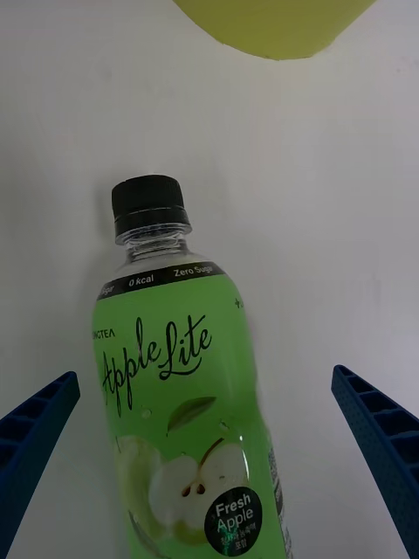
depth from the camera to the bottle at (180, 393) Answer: around 11.3 centimeters
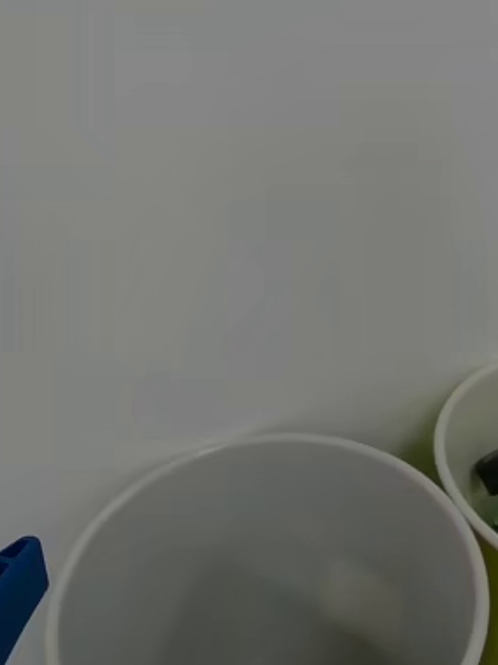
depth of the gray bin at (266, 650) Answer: around 48.9 centimeters
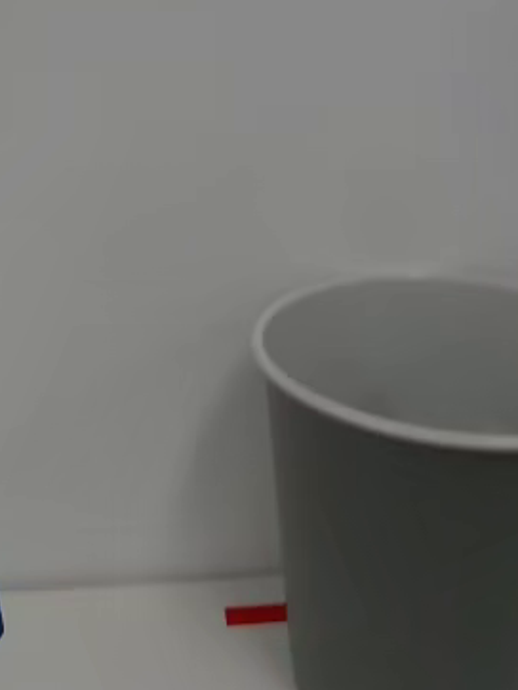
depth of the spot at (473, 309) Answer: around 46.9 centimeters
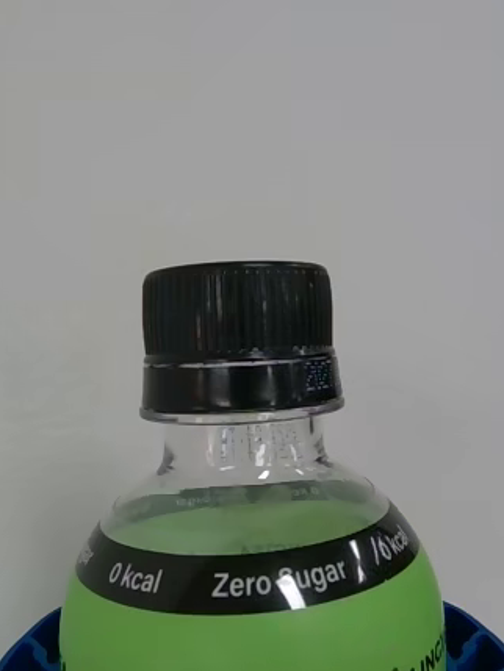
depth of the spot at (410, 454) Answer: around 32.2 centimeters
